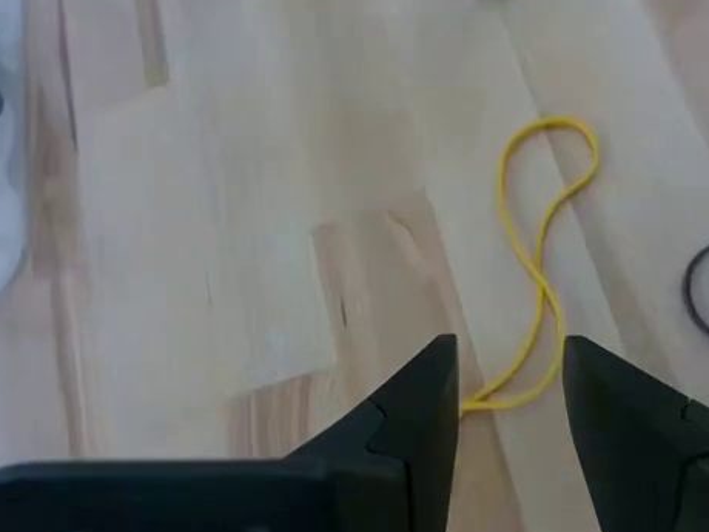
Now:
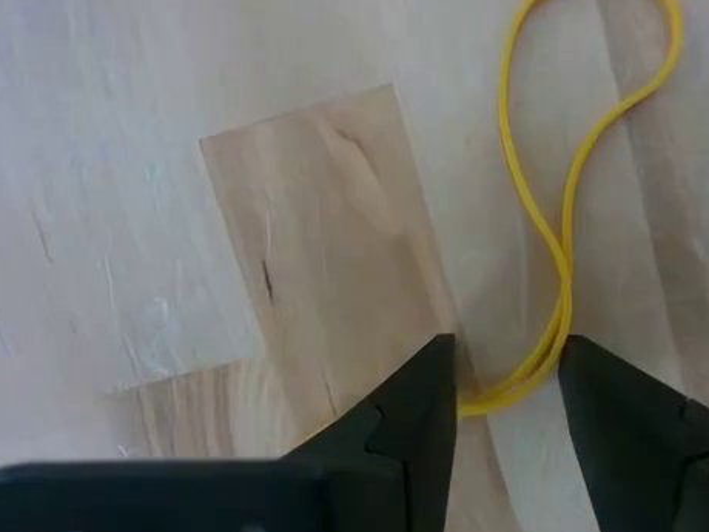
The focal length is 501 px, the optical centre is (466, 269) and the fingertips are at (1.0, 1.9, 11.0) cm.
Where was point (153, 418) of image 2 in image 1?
[255, 417]
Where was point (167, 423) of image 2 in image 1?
[265, 420]
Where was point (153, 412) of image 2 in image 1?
[256, 412]
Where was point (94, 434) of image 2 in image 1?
[209, 431]
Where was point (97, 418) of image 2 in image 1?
[214, 419]
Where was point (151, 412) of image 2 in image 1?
[255, 412]
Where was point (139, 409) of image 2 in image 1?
[247, 410]
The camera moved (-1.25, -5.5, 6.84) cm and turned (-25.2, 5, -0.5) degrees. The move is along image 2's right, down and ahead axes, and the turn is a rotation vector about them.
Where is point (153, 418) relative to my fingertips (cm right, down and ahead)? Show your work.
In image 1: (255, 417)
Lens distortion: small
Corrected for the turn = (255, 417) rotated by (25.2, -5, 0.5) degrees = (208, 191)
Shift in y = 191 - 418 = -227 px
Pixels from centre = 191 - 269 = -78 px
Depth = (focal length × move down - pixels from centre × move ahead) / shift = (501 × (-5.5) - (-78) × 6.84) / (-227) = (-2755.5 - (-533.52)) / (-227) = -2221.98 / (-227) = 9.8 cm
Right of the camera = (x - centre x) × depth / focal length = (153 - 466) × 9.8 / 501 = -6.1 cm
Down from the camera = (y - centre y) × depth / focal length = (418 - 269) × 9.8 / 501 = 2.9 cm
From the fingertips = (right, down, depth) - fingertips = (-6.1, 2.9, 9.8) - (1.0, 1.9, 11.0) = (-7.1, 1.0, -1.2) cm
Between the fingers? no
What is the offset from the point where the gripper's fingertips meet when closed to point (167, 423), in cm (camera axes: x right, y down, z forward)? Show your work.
In image 1: (265, 420)
Lens distortion: small
Corrected for the turn = (265, 420) rotated by (25.2, -5, 0.5) degrees = (219, 194)
Shift in y = 194 - 423 = -229 px
Pixels from centre = 194 - 269 = -75 px
Depth = (focal length × move down - pixels from centre × move ahead) / shift = (501 × (-5.5) - (-75) × 6.84) / (-229) = (-2755.5 - (-513)) / (-229) = -2242.5 / (-229) = 9.8 cm
Right of the camera = (x - centre x) × depth / focal length = (167 - 466) × 9.8 / 501 = -5.8 cm
Down from the camera = (y - centre y) × depth / focal length = (423 - 269) × 9.8 / 501 = 3.0 cm
From the fingertips = (right, down, depth) - fingertips = (-5.8, 3.0, 9.8) - (1.0, 1.9, 11.0) = (-6.8, 1.1, -1.2) cm
Between the fingers? no
